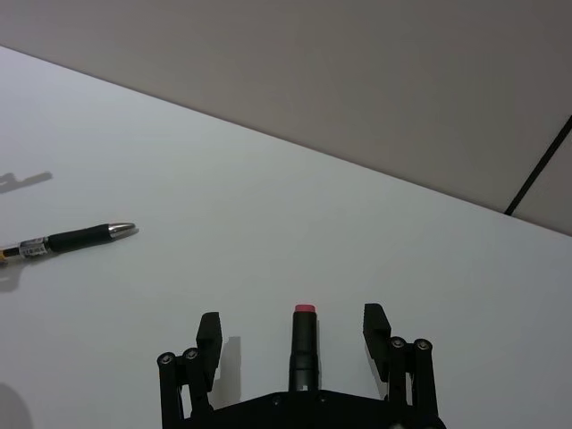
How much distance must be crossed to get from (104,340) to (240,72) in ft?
0.735

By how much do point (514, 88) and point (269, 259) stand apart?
0.588ft

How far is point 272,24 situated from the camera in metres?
0.251

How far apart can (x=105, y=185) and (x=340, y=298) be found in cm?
20.7

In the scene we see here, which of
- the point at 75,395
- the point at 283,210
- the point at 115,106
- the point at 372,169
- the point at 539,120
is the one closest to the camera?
the point at 75,395

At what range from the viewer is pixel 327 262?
0.770 ft

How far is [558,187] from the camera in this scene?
0.743 ft

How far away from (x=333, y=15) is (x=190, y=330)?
0.215 m

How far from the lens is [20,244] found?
0.749 ft

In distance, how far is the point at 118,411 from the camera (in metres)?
0.177

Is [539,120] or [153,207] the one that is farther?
[153,207]

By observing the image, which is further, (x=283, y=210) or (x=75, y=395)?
(x=283, y=210)

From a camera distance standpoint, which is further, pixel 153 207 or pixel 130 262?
pixel 153 207

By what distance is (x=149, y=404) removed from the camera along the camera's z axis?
0.179m

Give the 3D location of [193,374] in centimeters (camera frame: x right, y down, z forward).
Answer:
(-3.5, 6.2, 13.7)

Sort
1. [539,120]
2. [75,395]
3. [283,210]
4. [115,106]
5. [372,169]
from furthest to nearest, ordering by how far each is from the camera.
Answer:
[115,106] → [372,169] → [283,210] → [539,120] → [75,395]

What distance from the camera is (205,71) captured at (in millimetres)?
315

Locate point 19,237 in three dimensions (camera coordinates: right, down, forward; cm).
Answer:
(-19.0, 1.6, 25.1)

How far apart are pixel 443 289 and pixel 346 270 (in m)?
0.061

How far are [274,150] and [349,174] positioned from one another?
69mm

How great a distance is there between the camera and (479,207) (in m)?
0.261

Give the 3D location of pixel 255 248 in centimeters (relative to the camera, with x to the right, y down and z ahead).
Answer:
(-2.0, 2.3, 24.3)

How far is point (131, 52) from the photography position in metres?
0.347
